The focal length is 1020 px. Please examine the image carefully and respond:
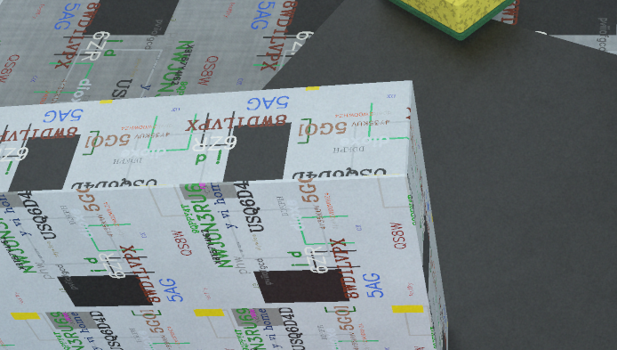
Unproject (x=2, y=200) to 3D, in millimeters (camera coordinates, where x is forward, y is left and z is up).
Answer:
(423, 127, -11)

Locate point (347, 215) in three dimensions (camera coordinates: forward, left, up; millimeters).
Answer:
(407, -15, -16)

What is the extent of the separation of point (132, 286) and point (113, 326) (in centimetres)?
3.8

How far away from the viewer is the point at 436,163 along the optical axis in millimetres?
632

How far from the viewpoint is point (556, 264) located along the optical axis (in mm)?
566

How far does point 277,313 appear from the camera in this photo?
1.529 feet

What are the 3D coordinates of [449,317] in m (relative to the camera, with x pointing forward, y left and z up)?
(0.556, -0.077, -0.078)

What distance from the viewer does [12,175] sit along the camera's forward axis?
42.5 centimetres

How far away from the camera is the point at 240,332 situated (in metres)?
0.481

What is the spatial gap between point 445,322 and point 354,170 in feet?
0.571

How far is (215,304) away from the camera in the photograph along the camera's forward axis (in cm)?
46.5

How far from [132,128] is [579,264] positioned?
0.269m

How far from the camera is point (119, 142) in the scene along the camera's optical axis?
42.7 centimetres

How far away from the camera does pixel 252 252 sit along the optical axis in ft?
1.419

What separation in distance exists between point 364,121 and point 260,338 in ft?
0.435

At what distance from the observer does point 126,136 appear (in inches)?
16.87
